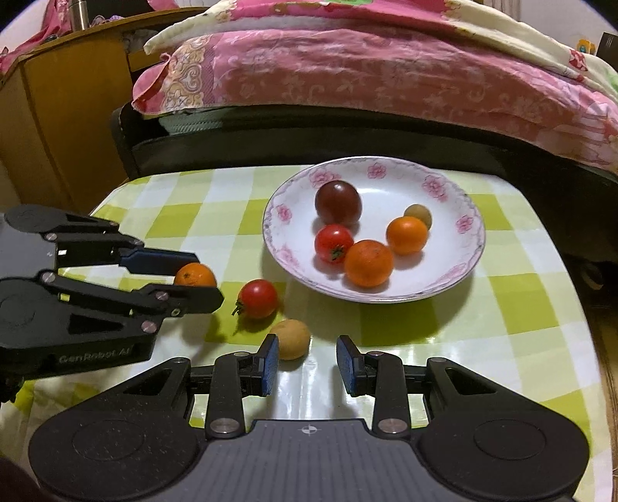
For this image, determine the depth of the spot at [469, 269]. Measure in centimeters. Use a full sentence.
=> The distance from the camera to the spot at [469, 269] is 17 centimeters.
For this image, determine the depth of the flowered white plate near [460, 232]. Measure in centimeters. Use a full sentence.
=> The distance from the camera to the flowered white plate near [460, 232] is 22 centimeters.
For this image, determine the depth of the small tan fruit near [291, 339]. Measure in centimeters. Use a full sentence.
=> The distance from the camera to the small tan fruit near [291, 339] is 17 centimeters.
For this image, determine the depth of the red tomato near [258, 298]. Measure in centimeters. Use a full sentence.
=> The distance from the camera to the red tomato near [258, 298] is 19 centimeters.
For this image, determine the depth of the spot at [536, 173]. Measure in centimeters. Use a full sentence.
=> The distance from the camera to the spot at [536, 173] is 27 centimeters.
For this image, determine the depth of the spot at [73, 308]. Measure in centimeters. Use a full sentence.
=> The distance from the camera to the spot at [73, 308] is 9 centimeters.
